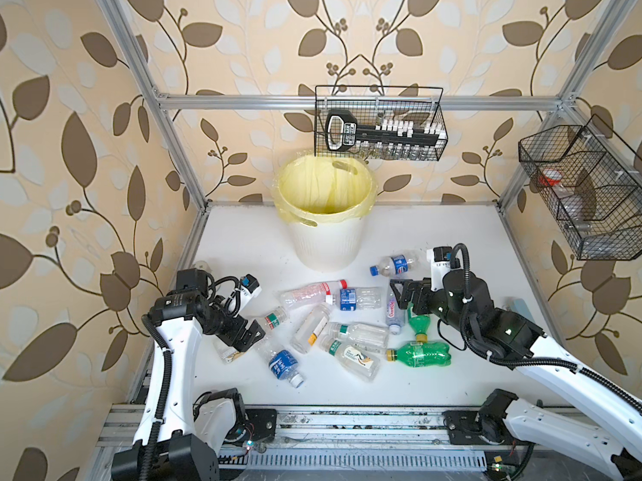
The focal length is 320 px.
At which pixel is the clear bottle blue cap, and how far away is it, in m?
(402, 263), 0.992 m
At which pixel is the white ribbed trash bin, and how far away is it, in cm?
(334, 245), 92.4 cm
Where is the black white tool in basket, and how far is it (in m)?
(344, 133), 0.854 m
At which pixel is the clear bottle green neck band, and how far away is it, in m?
(370, 338), 0.877 m
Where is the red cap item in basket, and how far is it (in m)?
(551, 176), 0.817 m
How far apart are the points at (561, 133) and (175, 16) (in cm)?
110.3
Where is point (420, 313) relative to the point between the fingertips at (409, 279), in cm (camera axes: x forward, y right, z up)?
-9.5, 0.1, -5.6
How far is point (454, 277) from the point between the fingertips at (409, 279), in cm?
19.2
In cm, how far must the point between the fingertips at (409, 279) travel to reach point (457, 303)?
21.3
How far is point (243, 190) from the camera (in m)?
1.210
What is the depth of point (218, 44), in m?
0.829
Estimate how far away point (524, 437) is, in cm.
60.3
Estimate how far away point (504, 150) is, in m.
1.072
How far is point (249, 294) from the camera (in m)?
0.700
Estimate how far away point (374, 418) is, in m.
0.768
